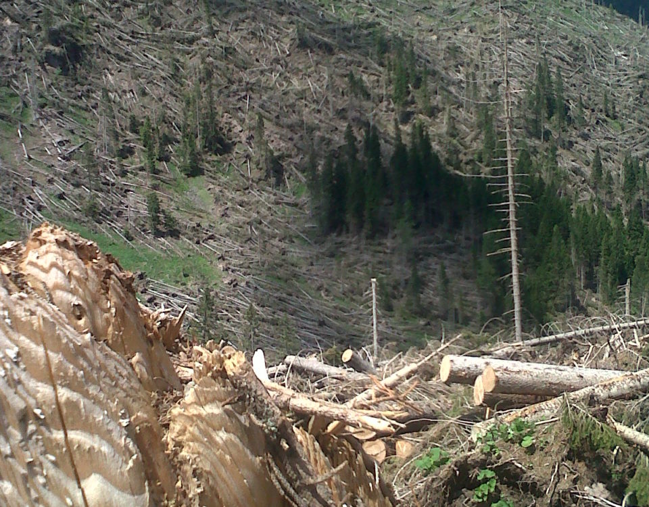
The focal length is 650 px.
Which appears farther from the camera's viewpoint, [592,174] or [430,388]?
[592,174]

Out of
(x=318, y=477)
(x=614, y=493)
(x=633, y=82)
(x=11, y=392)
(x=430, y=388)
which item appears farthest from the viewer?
(x=633, y=82)

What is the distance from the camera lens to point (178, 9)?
33688 millimetres

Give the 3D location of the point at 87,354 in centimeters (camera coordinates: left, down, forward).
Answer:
(57, 24, 157)

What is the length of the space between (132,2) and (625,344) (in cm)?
3196

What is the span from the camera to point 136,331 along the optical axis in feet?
6.02

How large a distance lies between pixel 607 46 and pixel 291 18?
21.8 metres

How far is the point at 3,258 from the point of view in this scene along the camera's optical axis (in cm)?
173

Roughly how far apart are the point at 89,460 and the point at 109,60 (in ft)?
100

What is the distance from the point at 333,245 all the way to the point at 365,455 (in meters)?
23.2

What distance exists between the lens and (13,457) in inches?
54.7

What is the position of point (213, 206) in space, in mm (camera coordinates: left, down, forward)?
(4257, -1798, 25062)

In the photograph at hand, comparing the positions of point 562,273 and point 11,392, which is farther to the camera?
point 562,273

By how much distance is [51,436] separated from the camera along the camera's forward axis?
1430mm

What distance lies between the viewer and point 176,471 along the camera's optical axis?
1.60m

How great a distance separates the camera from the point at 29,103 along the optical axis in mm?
24812

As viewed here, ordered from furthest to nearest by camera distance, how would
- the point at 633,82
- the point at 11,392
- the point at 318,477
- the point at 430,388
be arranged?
1. the point at 633,82
2. the point at 430,388
3. the point at 318,477
4. the point at 11,392

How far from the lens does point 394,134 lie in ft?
104

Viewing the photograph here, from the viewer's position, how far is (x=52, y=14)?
28.8m

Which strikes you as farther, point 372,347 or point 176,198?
point 176,198

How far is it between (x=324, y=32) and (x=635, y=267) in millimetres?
20462

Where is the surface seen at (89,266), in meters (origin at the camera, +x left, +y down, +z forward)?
(0.64, 0.04, 1.80)

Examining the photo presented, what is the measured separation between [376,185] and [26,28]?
16.2 m
